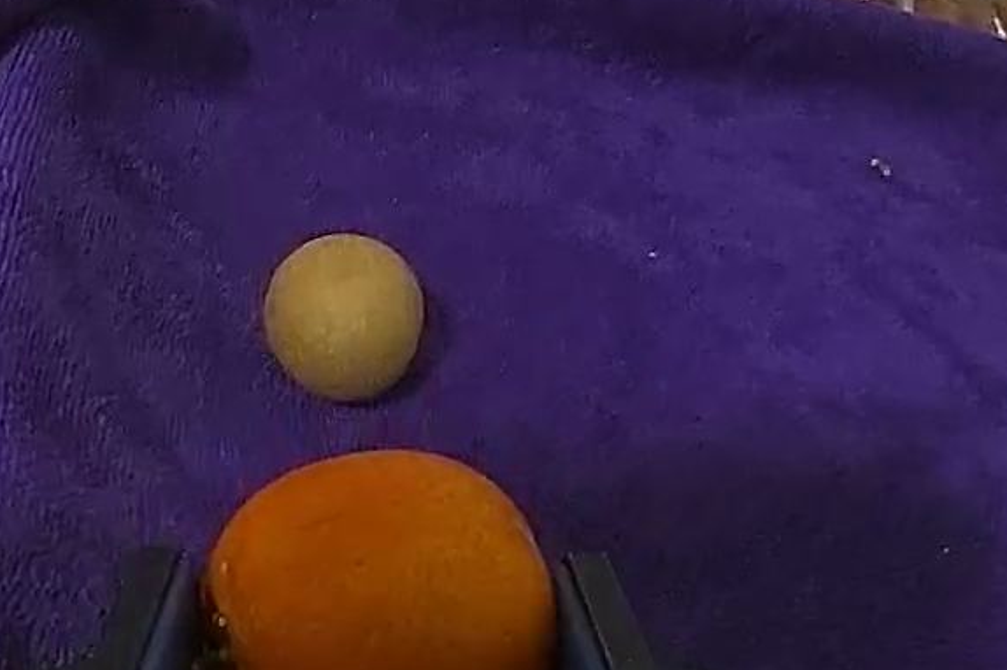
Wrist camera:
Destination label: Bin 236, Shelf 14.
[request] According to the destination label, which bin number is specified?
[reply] Bin 236
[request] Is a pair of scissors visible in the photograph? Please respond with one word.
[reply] No
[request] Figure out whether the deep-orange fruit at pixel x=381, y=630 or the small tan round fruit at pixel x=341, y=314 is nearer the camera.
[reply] The deep-orange fruit is closest.
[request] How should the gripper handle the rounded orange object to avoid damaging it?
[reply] Grip gently, without squeezing
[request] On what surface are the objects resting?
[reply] The objects are resting on a purple, towel-like cloth.
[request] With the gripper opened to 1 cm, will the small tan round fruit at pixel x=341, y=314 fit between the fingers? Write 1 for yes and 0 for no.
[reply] 0
